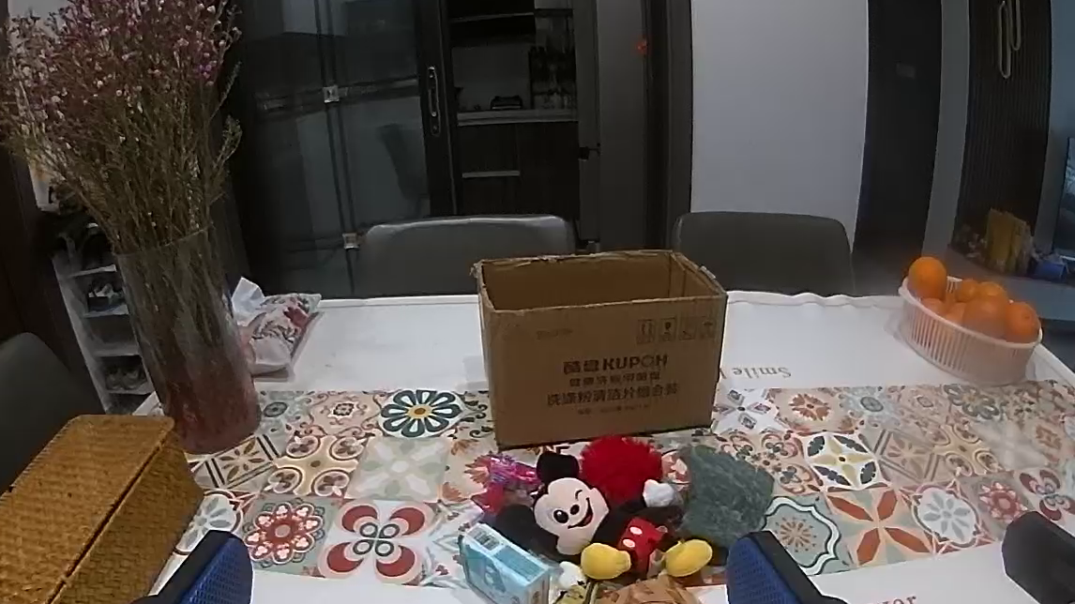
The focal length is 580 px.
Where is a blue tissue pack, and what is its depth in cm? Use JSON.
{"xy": [507, 572], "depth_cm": 38.7}
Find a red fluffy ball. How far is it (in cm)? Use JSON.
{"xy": [623, 464], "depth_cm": 47.7}
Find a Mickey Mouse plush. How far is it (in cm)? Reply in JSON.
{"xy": [590, 519], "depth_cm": 43.6}
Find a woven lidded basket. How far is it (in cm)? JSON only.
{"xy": [69, 537], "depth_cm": 35.9}
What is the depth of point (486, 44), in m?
3.474
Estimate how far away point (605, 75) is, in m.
1.683
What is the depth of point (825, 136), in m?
1.459
